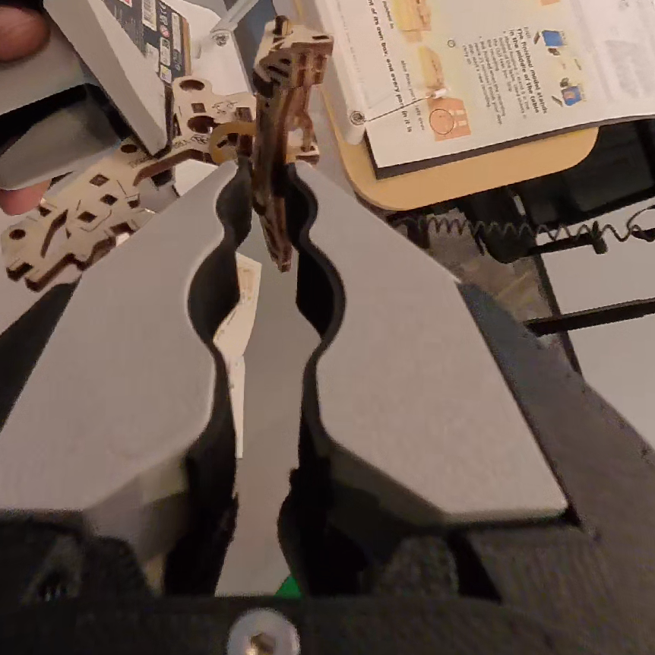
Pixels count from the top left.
At what distance from the camera does the spot at [585, 559] appear? Roughly is fine. Say it as you would aloud.
seven centimetres
distance the spot at [524, 87] and the spot at [243, 52]
Roughly is fine. Say it as you would aloud.
thirty-three centimetres
How far are the spot at [585, 559] and the spot at [647, 408] from each other? Roughly is fine. Say it as you would aloud.
five hundred eleven centimetres
How far from the camera would you say the spot at [243, 52] is? Roughly is fine. Say it as you would aloud.
sixty-seven centimetres
What depth would a depth sensor at the camera report for the spot at [647, 408]? Roughly is fine. Say it as you would aloud.
four hundred sixty-seven centimetres
How far does the spot at [524, 87] lie from the point of view of this shot? Roughly is fine. Say it as you would aloud.
fifty-one centimetres
